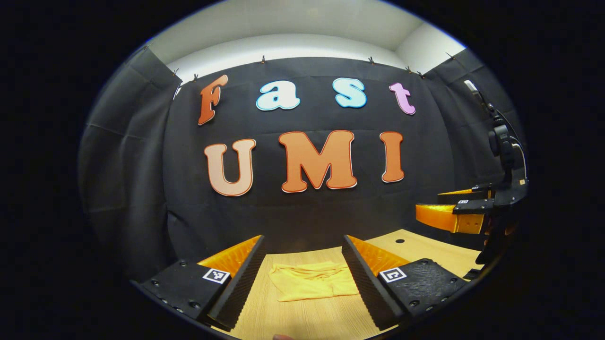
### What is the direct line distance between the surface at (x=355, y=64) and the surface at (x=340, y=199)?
921 millimeters

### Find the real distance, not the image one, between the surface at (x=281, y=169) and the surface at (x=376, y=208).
526 millimeters

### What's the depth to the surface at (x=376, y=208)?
691 millimeters

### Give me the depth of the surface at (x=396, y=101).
660 millimeters

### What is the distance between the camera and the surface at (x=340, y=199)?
708 millimeters

